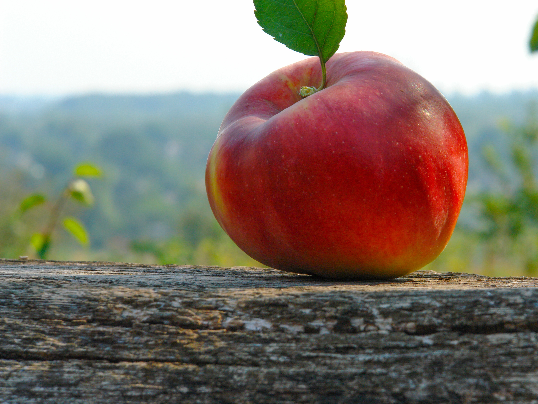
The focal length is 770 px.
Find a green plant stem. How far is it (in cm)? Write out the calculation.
Location: (54, 220)
Opposite edges: (38, 257), (70, 179)
Apparent size = √((70 − 38)² + (257 − 179)²) = 84 px
Physical size ≈ 7.0 cm
Distance = focal length × physical size / apparent size = 770 × 7.0 / 84 = 64.2 cm
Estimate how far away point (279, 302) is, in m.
0.32
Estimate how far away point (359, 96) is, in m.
0.36
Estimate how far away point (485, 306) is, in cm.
31.2
